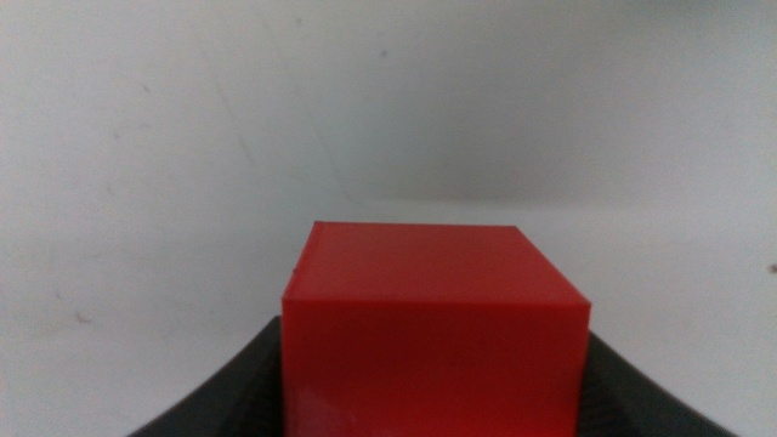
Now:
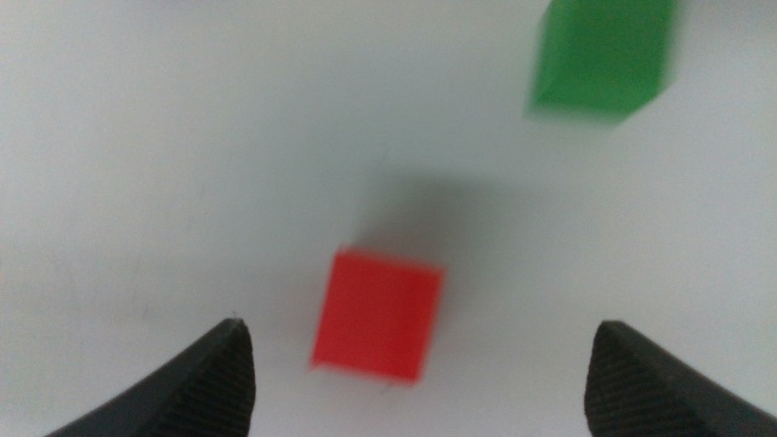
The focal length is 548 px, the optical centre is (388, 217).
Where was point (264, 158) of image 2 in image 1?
[214, 77]
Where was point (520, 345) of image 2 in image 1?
[637, 314]
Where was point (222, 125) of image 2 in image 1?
[141, 32]
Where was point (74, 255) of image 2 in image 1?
out of view
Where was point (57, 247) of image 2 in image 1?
out of view
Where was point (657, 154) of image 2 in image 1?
out of view
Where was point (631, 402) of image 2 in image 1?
on the gripper
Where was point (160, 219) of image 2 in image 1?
[81, 191]
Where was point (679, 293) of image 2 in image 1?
out of view
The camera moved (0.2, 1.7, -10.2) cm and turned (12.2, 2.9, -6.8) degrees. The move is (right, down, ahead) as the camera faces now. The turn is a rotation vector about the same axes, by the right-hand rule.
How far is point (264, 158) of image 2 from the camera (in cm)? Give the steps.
In image 1: (214, 77)
Lens distortion: small
Without the rotation = (214, 77) rotated by (-12.2, -2.9, 6.8) degrees = (200, 174)
Parallax in x = 200 - 264 = -64 px
Pixels from centre = 200 - 388 = -188 px
Depth = (focal length * move right - pixels from centre * move ahead) / parallax = (548 * 0.2 - (-188) * (-10.2)) / (-64) = (109.6 - 1917.6) / (-64) = -1808 / (-64) = 28.2 cm
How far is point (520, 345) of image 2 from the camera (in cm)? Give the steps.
In image 1: (637, 314)
Lens distortion: small
Without the rotation = (637, 314) rotated by (-12.2, -2.9, 6.8) degrees = (599, 467)
Parallax in y = 467 - 345 = 122 px
Pixels from centre = 467 - 217 = 250 px
Depth = (focal length * move down - pixels from centre * move ahead) / parallax = (548 * 1.7 - 250 * (-10.2)) / 122 = (931.6 - (-2550)) / 122 = 3481.6 / 122 = 28.5 cm
